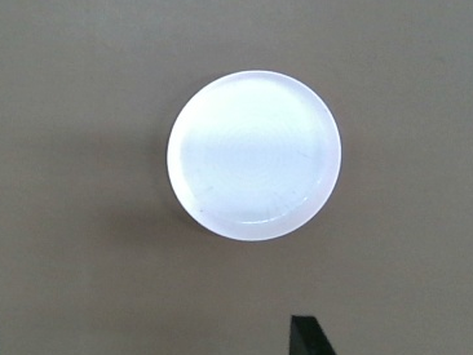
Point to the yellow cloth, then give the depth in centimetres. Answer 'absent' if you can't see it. absent
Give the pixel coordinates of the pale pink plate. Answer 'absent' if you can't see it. (255,155)
